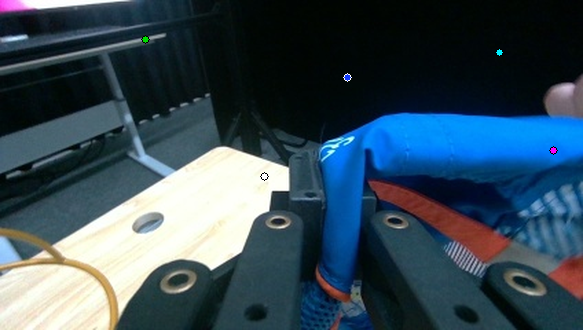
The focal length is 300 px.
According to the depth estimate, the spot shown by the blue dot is 56.7 in from the camera.
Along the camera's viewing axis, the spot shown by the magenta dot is 3.1 in out.
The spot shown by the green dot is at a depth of 47.4 in.
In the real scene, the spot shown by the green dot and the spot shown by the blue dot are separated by 35.4 in, point to point.
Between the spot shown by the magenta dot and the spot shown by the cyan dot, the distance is 47.9 in.
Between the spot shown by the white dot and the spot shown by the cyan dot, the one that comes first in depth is the spot shown by the white dot.
